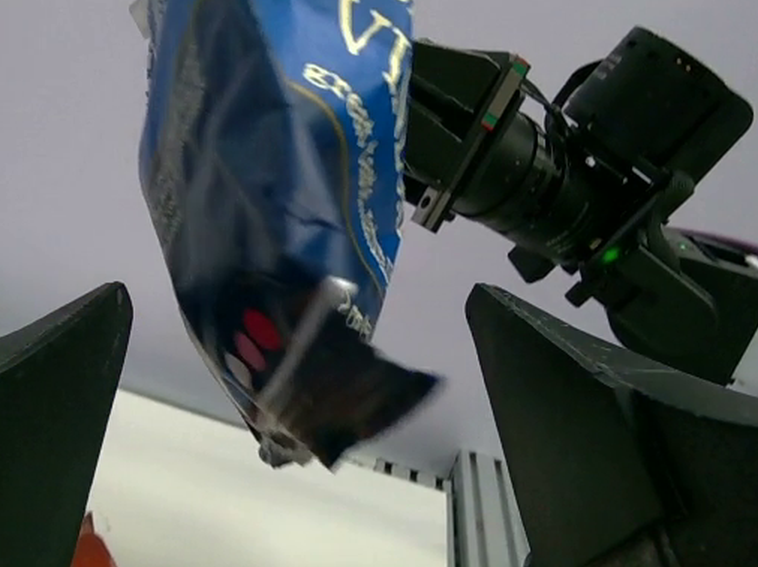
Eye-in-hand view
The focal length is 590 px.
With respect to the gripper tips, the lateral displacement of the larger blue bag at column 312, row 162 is 0.2 cm right.
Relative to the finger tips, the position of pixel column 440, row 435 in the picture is lower.
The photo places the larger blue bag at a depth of 6.4 cm.
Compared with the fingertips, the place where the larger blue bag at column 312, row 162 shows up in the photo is higher.
